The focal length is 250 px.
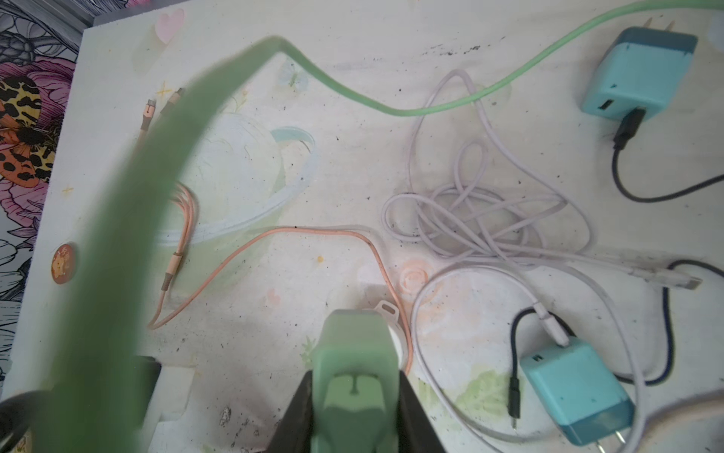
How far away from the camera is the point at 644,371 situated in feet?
0.540

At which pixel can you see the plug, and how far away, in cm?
(355, 344), 7.7 cm

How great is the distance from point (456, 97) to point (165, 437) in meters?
0.419

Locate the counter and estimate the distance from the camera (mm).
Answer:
(333, 176), 246 mm

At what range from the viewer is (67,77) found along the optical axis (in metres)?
0.435

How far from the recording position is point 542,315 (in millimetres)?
170

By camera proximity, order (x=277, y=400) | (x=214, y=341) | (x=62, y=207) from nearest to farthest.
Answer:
1. (x=277, y=400)
2. (x=214, y=341)
3. (x=62, y=207)

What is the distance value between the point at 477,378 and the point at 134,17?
0.602m

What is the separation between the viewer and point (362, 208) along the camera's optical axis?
0.763 feet

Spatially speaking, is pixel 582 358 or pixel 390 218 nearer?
pixel 582 358

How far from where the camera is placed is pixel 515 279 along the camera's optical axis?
0.614ft

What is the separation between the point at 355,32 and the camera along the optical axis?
26.1cm

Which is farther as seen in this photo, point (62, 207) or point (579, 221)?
point (62, 207)

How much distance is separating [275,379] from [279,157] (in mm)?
204

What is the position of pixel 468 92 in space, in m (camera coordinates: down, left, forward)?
(-0.119, -0.099, 0.221)

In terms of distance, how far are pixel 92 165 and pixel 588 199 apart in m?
0.564

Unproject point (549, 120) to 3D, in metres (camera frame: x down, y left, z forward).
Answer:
(-0.088, -0.153, 0.199)

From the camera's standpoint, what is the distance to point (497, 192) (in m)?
0.202

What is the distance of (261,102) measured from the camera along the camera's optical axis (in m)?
0.283
